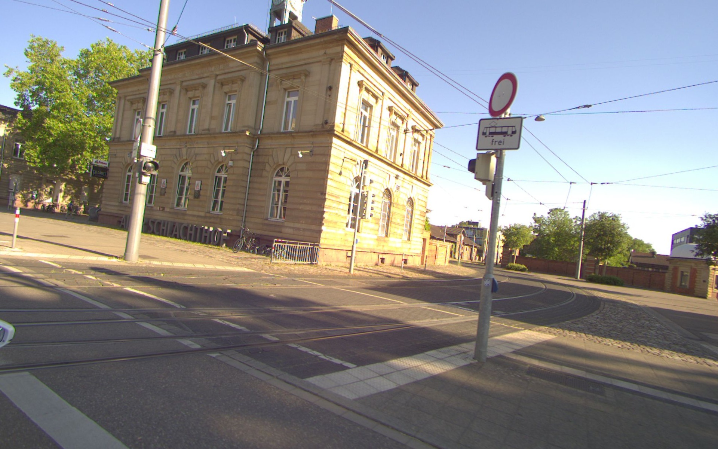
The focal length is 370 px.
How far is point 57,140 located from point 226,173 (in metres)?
33.2

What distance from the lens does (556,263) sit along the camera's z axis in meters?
52.3

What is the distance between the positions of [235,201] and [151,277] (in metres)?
11.1

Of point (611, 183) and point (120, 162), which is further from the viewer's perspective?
point (120, 162)

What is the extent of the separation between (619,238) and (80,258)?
1784 inches

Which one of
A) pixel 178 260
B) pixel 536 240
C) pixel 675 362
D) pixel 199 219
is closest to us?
pixel 675 362

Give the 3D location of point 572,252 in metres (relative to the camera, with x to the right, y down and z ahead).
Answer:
(36.50, 2.90, 63.50)

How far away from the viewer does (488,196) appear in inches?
206

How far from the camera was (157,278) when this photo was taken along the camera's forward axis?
8.69 meters

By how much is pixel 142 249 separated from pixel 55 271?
21.6 feet

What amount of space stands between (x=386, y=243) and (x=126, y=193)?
19.3 m

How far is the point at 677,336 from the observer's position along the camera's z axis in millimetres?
10204

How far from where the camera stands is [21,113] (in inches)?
1809

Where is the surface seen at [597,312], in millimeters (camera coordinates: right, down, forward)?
(8702, 2750, 13567)

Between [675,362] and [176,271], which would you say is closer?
[675,362]

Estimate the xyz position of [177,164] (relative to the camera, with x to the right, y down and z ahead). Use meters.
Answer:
(-11.08, -4.10, 22.36)

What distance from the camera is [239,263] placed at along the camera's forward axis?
13.6 meters

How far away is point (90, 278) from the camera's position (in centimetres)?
760

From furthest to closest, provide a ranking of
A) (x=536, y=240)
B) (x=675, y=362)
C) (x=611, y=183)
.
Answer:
(x=536, y=240) → (x=611, y=183) → (x=675, y=362)

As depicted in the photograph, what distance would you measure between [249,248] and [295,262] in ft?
8.26

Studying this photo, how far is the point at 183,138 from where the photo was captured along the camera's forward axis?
21.7 meters

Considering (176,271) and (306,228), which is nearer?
(176,271)

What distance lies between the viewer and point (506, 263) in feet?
190
